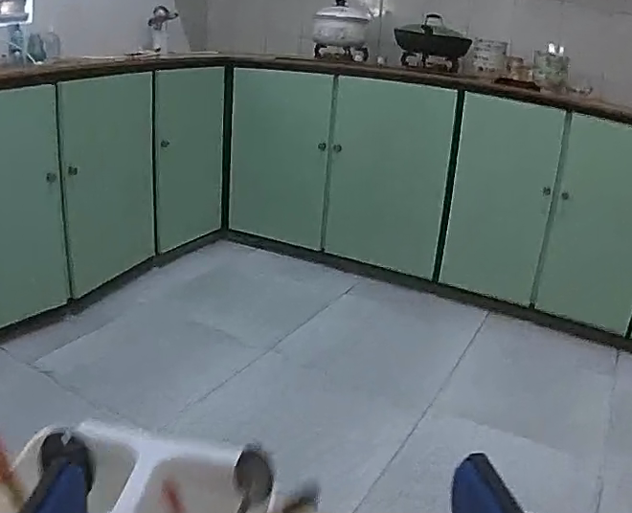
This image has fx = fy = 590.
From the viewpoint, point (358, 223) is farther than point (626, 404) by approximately 2.3 feet.
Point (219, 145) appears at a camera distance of 7.6 feet.
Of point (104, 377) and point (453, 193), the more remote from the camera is point (453, 193).
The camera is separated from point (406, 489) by 3.8 feet.
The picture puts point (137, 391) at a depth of 4.6 feet.
